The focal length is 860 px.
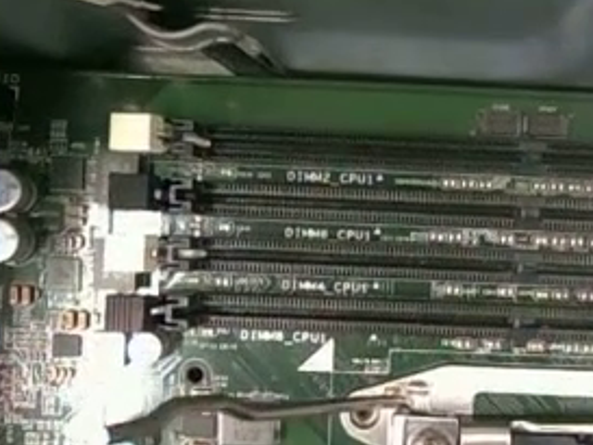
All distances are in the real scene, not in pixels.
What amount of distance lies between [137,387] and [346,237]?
0.161ft

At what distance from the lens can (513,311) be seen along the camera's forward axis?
0.527ft

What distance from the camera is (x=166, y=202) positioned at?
15.3 centimetres

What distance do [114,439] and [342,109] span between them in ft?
0.24

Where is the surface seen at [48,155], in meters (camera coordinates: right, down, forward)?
(-0.046, -0.013, 0.169)

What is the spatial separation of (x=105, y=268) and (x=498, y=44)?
0.255 ft

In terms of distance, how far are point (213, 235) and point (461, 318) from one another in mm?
49

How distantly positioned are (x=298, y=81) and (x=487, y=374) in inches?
2.61

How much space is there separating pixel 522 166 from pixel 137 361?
0.263ft

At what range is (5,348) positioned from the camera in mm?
169

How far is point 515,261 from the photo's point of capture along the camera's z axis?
160 mm

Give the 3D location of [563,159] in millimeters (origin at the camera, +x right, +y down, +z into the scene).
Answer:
(51, -12, 160)

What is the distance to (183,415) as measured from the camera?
0.544ft

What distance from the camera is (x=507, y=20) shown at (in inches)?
5.25

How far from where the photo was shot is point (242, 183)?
163 mm

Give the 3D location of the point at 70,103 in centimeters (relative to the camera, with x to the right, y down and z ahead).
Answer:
(-4.2, -2.2, 16.9)

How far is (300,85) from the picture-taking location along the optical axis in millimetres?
164

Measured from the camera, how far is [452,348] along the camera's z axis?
162mm
